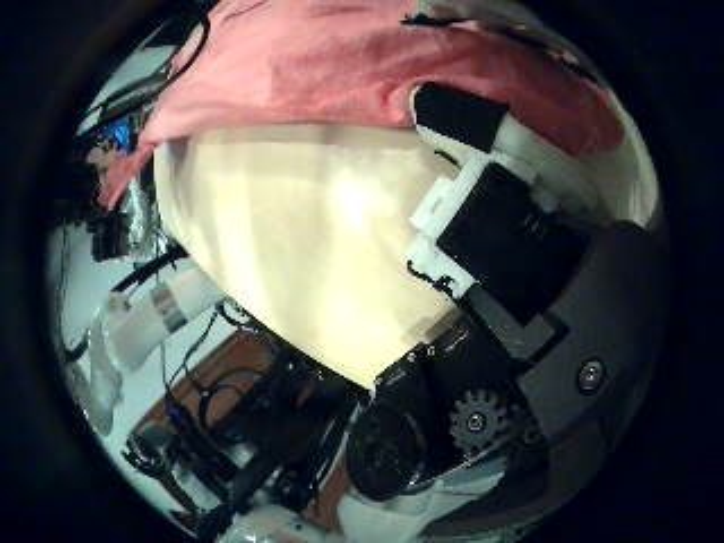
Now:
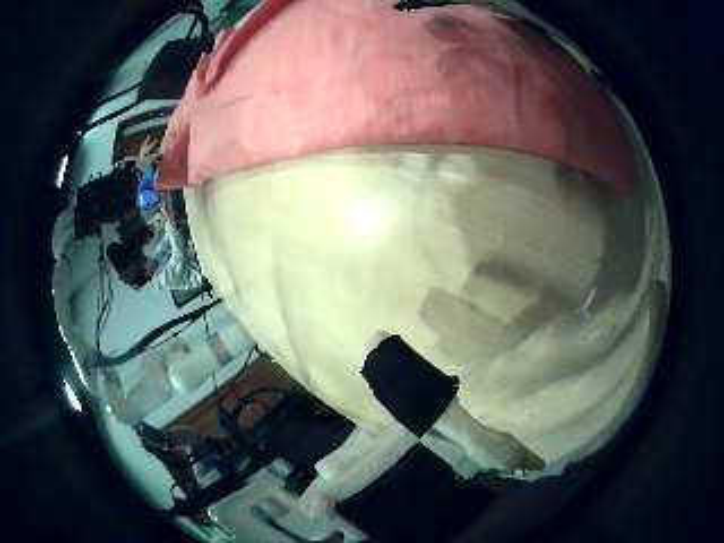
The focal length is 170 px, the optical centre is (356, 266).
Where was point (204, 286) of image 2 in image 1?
[168, 256]
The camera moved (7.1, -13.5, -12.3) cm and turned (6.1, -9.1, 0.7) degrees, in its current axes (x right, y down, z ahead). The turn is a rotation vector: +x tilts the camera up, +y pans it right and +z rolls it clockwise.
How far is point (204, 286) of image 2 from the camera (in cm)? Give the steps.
Match in image 1: (168, 256)
Lens distortion: too large to triangulate
Depth by eye ≈ 124.3 cm
